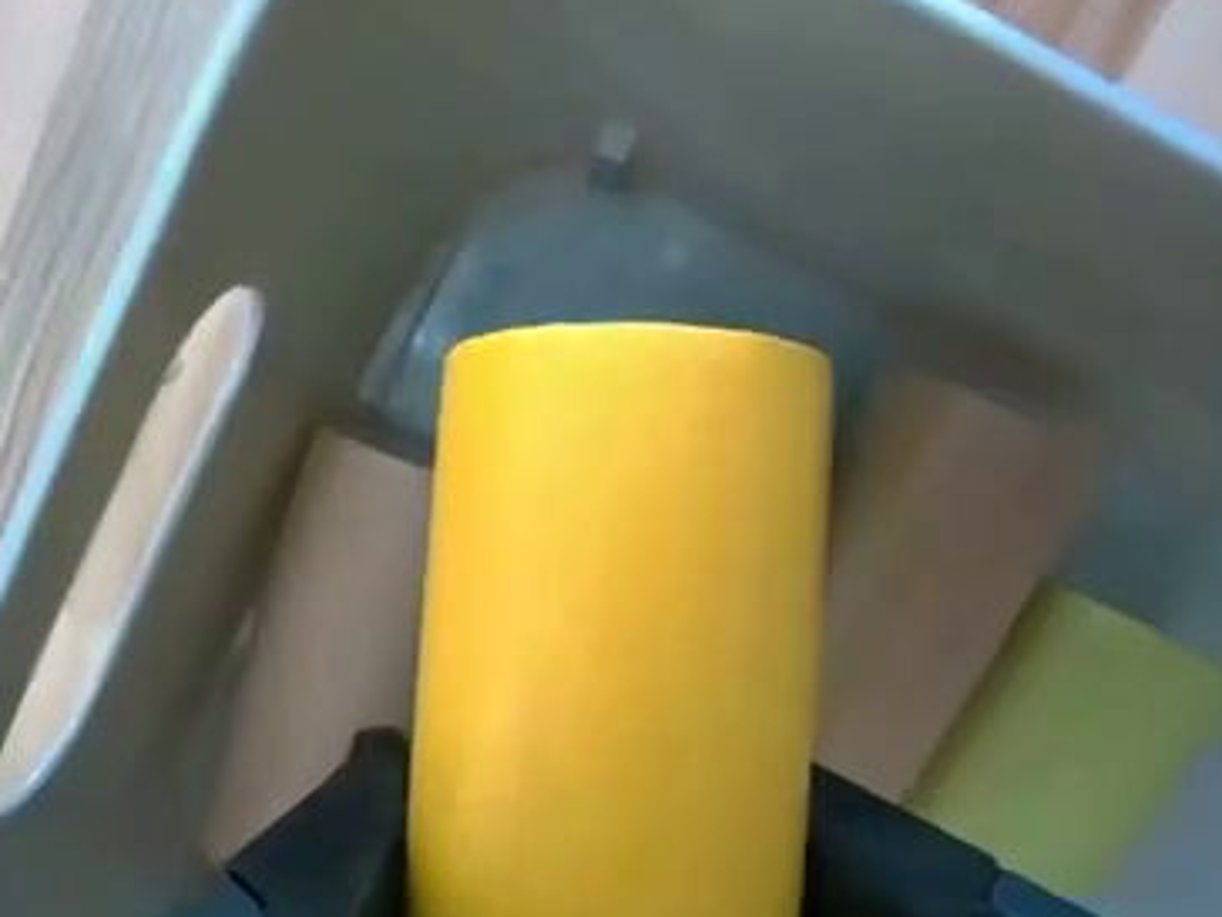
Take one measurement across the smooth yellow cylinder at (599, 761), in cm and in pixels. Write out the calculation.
True size ≈ 2.8 cm
Edge pixels: (414, 747), (809, 778)
Size in the image = √((809 − 414)² + (778 − 747)²) = 396 px
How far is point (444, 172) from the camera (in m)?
0.130
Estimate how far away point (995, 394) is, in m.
0.146
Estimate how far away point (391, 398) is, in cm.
15.6
